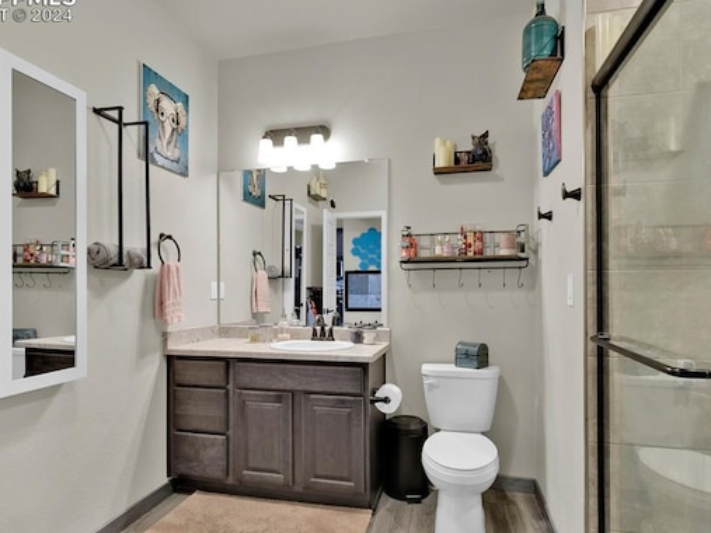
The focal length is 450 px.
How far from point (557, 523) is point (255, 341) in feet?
6.45

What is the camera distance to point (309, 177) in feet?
10.1

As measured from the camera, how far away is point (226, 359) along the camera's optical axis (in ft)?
8.63

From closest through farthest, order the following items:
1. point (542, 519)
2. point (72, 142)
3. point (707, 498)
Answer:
point (707, 498), point (72, 142), point (542, 519)

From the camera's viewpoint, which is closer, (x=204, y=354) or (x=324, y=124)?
(x=204, y=354)

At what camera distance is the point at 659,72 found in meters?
1.39

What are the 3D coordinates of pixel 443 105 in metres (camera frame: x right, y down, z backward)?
(0.57, -1.03, -2.94)

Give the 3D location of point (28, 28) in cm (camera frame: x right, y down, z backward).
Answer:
(-132, -96, -183)

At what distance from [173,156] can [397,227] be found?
1.46m

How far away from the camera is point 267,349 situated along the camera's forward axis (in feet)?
8.65

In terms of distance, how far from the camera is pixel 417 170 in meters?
2.97

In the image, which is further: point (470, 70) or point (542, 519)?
point (470, 70)

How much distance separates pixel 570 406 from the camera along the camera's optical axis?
6.24ft

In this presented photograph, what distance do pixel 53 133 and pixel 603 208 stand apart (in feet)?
7.21

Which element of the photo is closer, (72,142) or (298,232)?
(72,142)

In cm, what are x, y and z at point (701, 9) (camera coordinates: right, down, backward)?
(92, -68, -122)

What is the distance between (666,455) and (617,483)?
257mm

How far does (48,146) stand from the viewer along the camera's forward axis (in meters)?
1.87

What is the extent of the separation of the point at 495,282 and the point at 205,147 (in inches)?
84.8

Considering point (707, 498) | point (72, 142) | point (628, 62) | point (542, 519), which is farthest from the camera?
point (542, 519)

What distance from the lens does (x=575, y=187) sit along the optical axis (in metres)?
1.82

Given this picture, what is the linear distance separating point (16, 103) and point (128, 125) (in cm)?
67

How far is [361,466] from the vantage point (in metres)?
2.42
